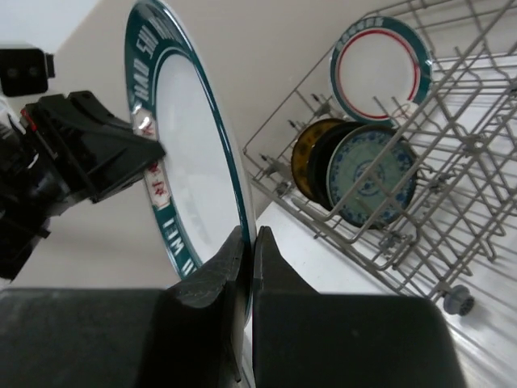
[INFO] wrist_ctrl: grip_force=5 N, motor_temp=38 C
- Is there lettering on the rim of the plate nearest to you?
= Yes, there is
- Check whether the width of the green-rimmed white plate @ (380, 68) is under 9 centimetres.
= no
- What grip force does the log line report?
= 5 N
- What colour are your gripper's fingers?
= Black
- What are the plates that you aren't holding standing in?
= A wire dishwasher rack
